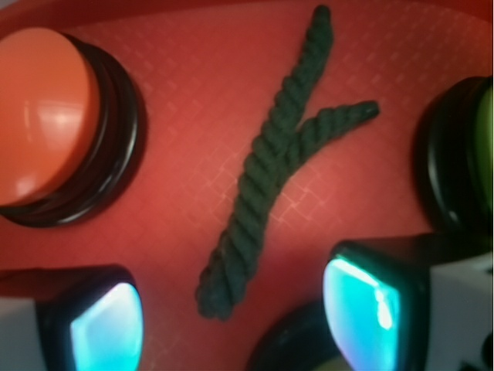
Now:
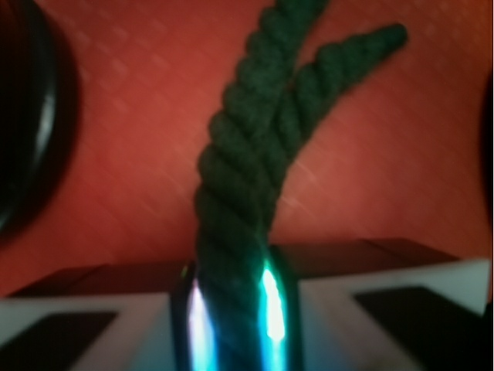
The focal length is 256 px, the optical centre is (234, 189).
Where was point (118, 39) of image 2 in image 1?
[171, 89]
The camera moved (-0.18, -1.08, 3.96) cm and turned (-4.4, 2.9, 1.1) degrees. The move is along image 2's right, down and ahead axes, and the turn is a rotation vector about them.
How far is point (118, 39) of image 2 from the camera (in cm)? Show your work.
Match in image 1: (171, 89)
Lens distortion: too large to triangulate
Depth by eye ≈ 7.2 cm
